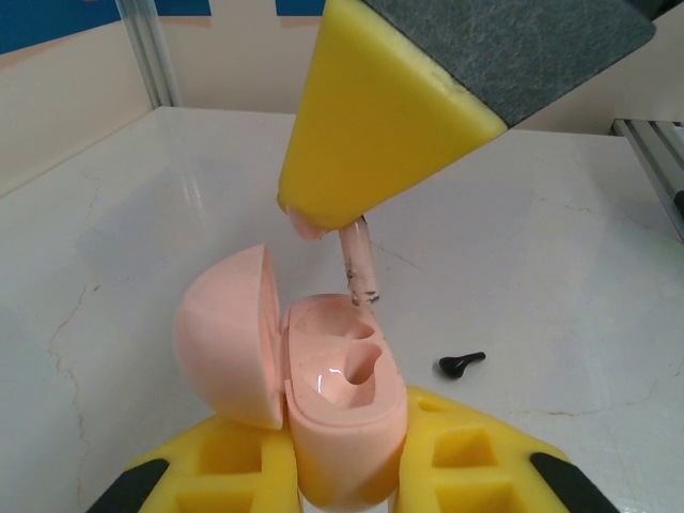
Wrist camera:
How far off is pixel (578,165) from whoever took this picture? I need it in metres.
0.481 m

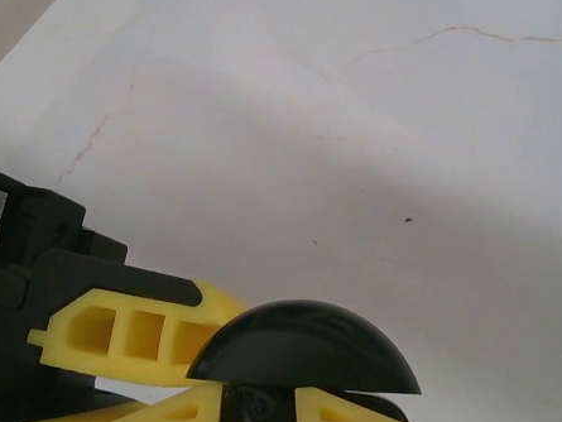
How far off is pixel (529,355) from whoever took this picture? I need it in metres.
0.236 m

